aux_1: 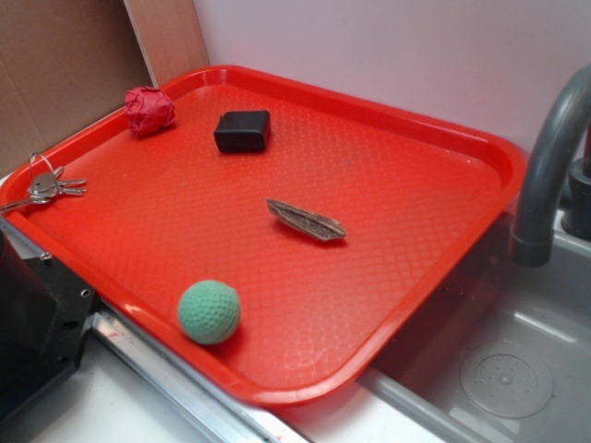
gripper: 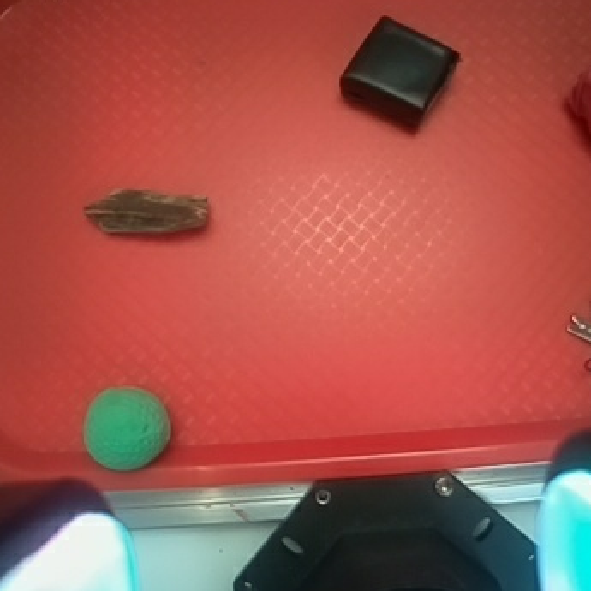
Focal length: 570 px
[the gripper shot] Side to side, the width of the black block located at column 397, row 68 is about 4.8 centimetres.
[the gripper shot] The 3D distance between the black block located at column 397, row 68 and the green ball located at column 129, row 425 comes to 22.4 centimetres.
